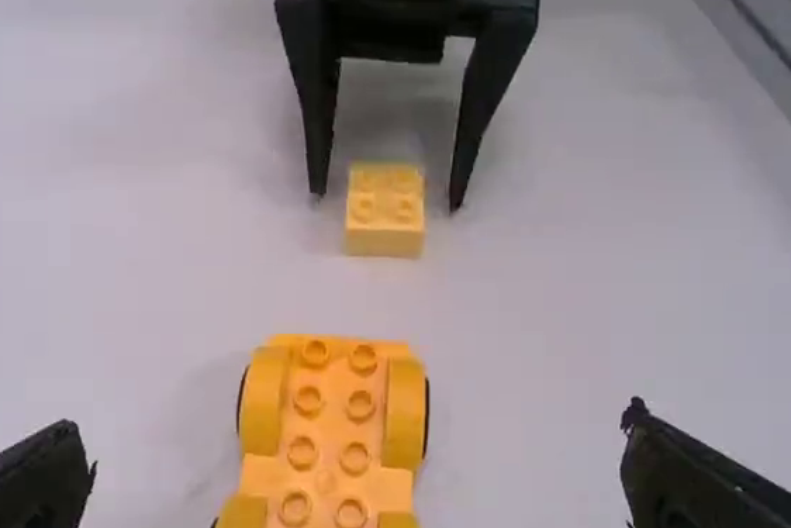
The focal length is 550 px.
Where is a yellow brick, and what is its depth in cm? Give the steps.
Position in the image: (383, 209)
Edges: (384, 162), (384, 256)
Apparent size = 256 − 162 = 94 px
Real size ≈ 4.1 cm
Depth = focal length × real size / apparent size = 550 × 4.1 / 94 = 24.0 cm
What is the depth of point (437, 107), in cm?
29.0
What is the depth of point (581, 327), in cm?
21.6
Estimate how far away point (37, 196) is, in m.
0.254
